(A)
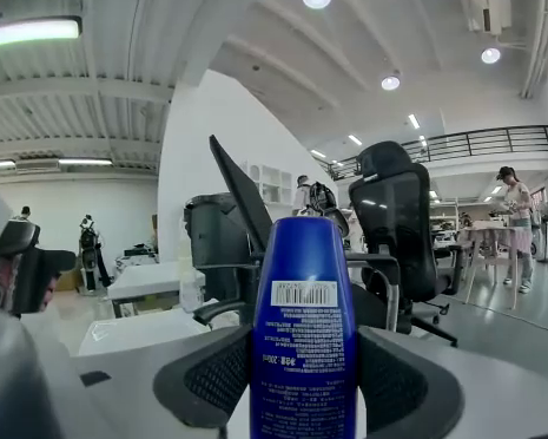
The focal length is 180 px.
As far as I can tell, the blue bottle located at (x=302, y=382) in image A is six centimetres from the camera.
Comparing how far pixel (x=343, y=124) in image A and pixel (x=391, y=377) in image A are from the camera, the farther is pixel (x=343, y=124) in image A.
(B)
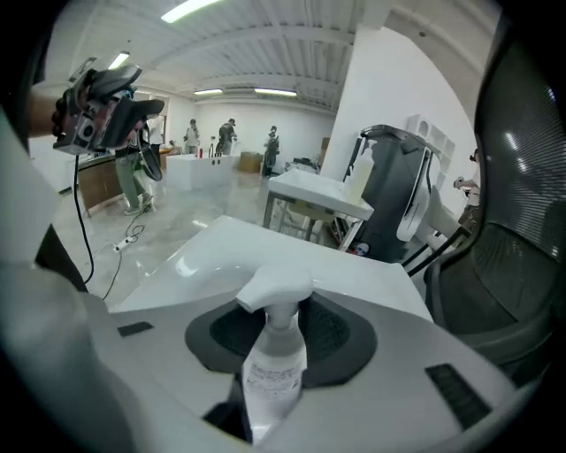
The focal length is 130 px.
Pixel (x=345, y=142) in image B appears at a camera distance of one hundred thirteen centimetres.
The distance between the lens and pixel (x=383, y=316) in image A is forty-six centimetres.
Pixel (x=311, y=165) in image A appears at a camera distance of four hundred fourteen centimetres.
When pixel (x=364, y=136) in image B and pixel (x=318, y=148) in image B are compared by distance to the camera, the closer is pixel (x=364, y=136) in image B.
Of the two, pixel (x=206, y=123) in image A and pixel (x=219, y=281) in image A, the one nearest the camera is pixel (x=219, y=281) in image A.
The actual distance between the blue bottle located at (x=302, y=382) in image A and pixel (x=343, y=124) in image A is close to seven hundred eighty centimetres.
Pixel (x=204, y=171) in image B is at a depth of two hundred forty-one centimetres.
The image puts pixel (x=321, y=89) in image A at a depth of five hundred seventy-four centimetres.
